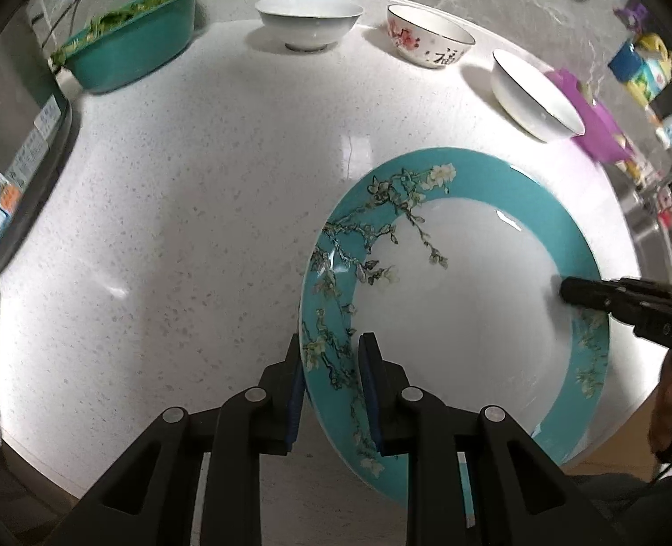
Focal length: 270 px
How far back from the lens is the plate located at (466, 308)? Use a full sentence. The camera sees the plate located at (466, 308) at a depth of 14.2cm.
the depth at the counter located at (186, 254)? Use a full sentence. Looking through the camera, the counter located at (186, 254) is about 14.5cm away.
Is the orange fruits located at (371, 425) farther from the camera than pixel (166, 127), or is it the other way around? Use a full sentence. I'd need a view that shows the orange fruits, and this one doesn't.
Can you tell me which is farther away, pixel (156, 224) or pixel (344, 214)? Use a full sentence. Between pixel (156, 224) and pixel (344, 214), the one lying at greater depth is pixel (156, 224).
